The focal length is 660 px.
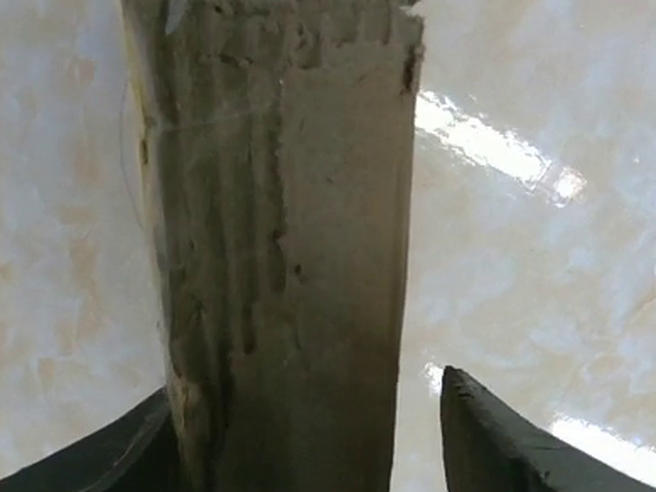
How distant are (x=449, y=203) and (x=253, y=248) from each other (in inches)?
5.80

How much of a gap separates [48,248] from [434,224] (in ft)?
0.431

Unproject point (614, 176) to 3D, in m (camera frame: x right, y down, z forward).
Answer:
(0.094, -0.023, 0.219)

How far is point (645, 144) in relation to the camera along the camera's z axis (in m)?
0.215

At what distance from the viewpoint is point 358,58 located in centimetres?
7.8

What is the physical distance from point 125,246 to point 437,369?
121 millimetres

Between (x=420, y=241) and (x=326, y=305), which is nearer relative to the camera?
(x=326, y=305)

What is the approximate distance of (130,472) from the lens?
0.287 ft

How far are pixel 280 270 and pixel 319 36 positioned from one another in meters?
0.028

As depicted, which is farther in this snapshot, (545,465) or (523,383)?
(523,383)

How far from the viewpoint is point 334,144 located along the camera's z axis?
3.14 inches

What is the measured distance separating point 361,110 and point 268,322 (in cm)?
3.0

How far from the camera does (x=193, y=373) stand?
8.9cm

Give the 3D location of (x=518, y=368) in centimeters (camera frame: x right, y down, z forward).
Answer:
(7.2, 4.6, 24.6)

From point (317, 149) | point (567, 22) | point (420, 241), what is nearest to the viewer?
point (317, 149)

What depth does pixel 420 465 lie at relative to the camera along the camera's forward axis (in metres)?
0.263

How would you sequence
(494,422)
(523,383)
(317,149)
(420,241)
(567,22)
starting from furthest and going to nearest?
(523,383), (420,241), (567,22), (494,422), (317,149)

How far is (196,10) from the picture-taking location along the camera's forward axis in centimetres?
7.4

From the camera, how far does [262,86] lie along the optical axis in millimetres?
76

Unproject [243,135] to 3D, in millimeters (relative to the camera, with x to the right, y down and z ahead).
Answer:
(-10, -13, 78)

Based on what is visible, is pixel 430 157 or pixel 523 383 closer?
pixel 430 157

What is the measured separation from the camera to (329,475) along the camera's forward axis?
0.316ft

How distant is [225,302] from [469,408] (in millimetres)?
54
